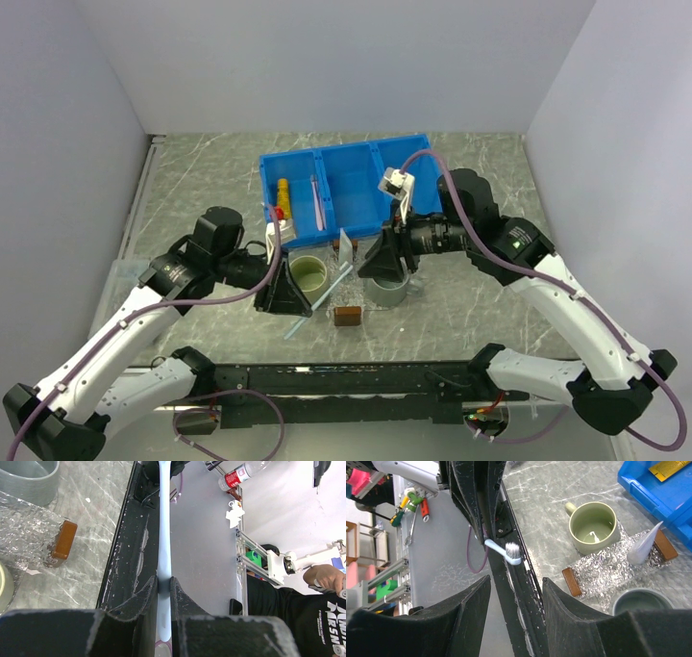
the green mug at (591, 526) side relative to gripper (left/right): Right.
lateral move to align with the white toothpaste at (642, 545): Right 17.4 centimeters.
approach-axis distance from the fingertips to the green mug at (591, 526): 25.8 centimeters.
